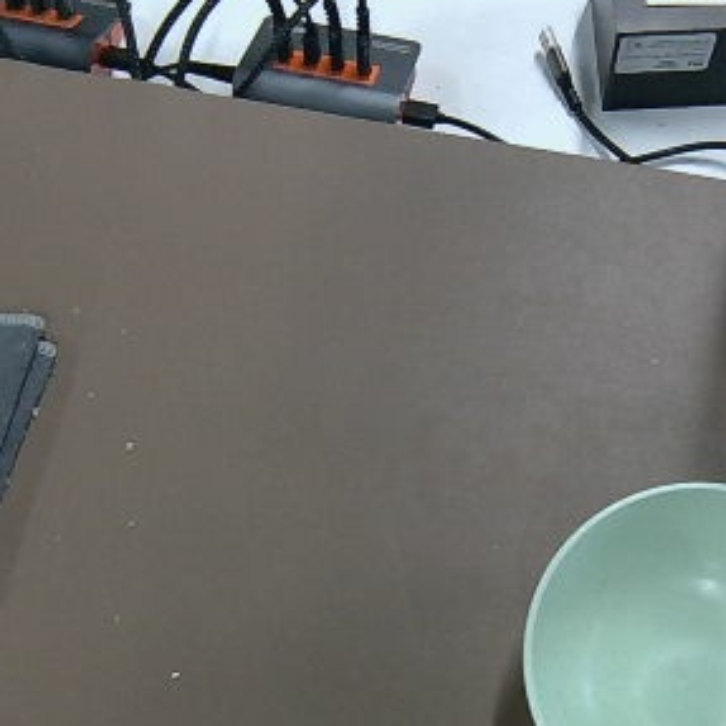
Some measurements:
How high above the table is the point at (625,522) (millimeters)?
Around 49 mm.
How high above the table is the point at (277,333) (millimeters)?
Around 0 mm.
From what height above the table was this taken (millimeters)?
Around 476 mm.
